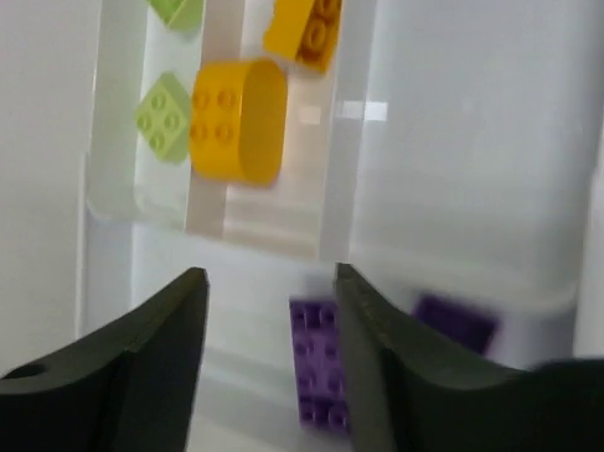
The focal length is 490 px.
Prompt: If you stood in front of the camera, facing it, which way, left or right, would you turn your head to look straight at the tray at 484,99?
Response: left

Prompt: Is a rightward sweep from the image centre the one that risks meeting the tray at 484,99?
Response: yes

